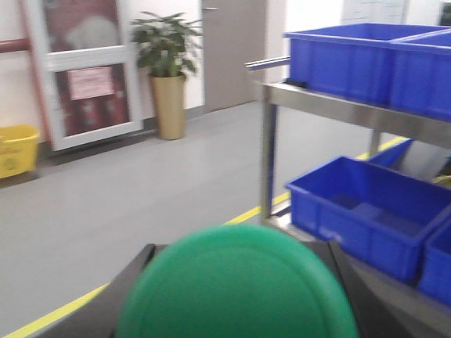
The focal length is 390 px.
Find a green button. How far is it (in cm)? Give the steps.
Position in the image: (235, 313)
Edges: (127, 299), (346, 299)
Apparent size = 346 − 127 = 219 px
Physical size ≈ 4.2 cm
Distance = focal length × physical size / apparent size = 390 × 4.2 / 219 = 7.5 cm
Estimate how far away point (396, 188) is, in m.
1.411
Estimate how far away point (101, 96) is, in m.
2.989
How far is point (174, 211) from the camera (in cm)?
228.8
